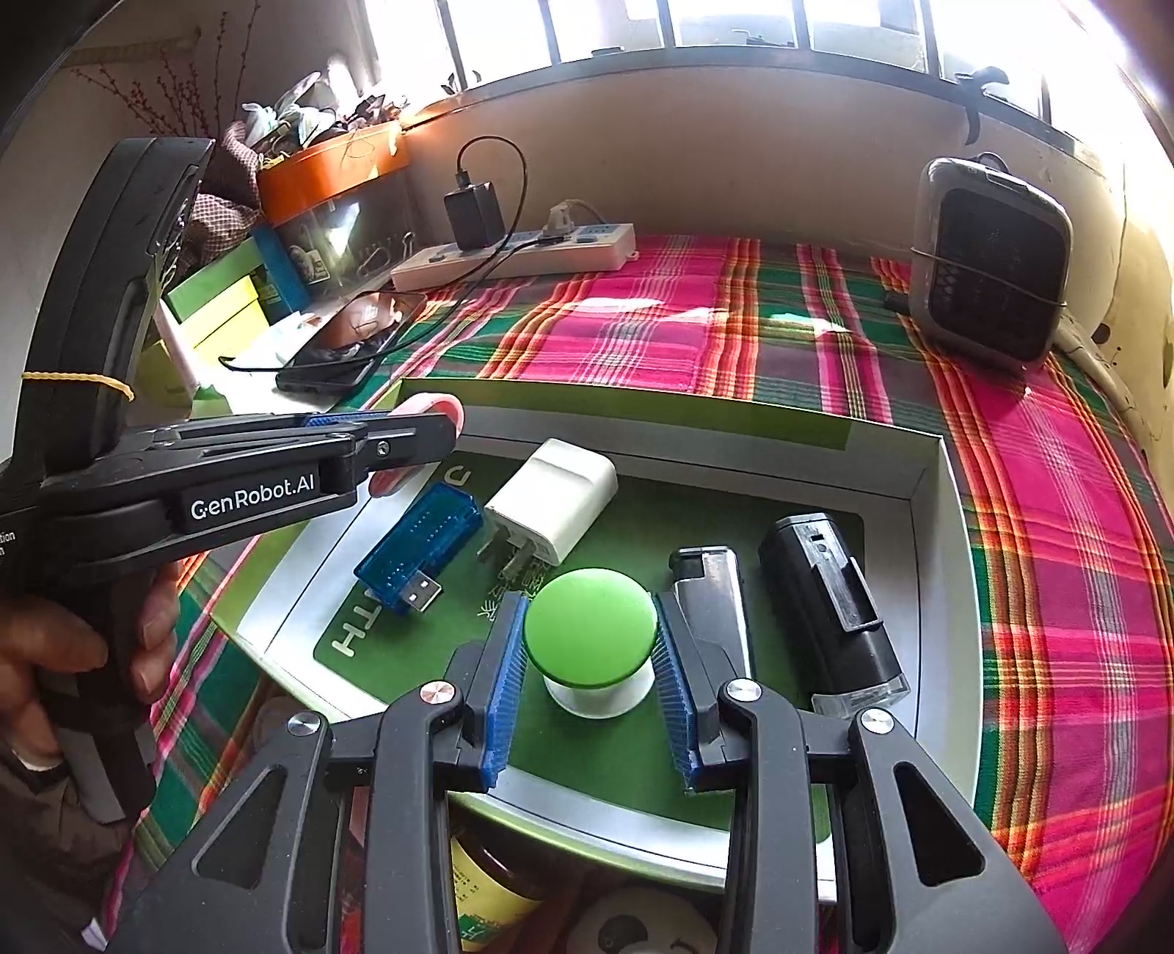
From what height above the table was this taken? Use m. 0.134 m
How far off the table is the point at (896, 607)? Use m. 0.000 m
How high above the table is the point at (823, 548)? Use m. 0.022 m
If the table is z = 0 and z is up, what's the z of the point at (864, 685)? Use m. 0.021 m
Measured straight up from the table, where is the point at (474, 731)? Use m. 0.055 m
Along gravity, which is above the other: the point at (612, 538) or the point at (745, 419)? the point at (745, 419)
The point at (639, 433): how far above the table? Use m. 0.016 m
